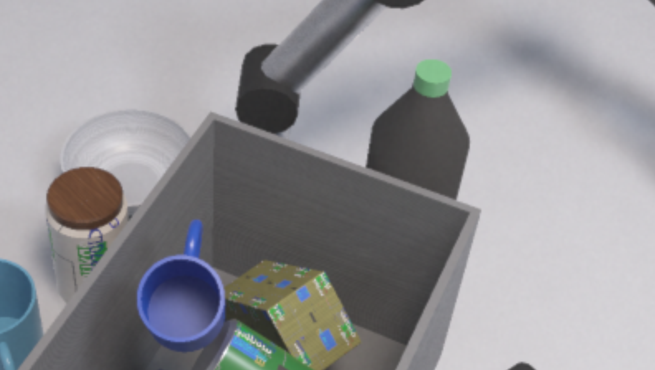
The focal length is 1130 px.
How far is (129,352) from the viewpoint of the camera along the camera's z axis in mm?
1031

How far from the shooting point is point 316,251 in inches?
43.15

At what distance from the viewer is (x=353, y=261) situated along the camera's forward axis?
1084mm

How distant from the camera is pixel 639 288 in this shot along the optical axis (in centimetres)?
121.8

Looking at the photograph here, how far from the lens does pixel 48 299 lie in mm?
1142

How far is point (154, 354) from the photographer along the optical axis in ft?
3.618

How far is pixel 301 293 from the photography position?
0.993m
